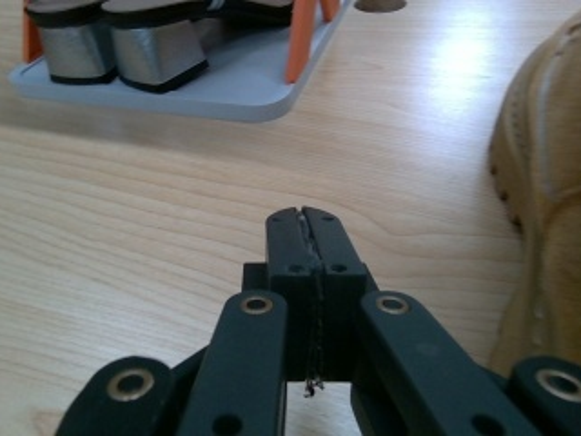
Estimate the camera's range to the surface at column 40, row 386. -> 5.6 in or so.
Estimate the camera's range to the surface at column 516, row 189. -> 6.8 in or so.
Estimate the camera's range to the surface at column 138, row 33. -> 9.6 in or so.
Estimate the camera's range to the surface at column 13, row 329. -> 6.2 in or so.
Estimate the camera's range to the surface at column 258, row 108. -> 9.8 in or so.
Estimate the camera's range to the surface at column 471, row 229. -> 7.2 in or so.
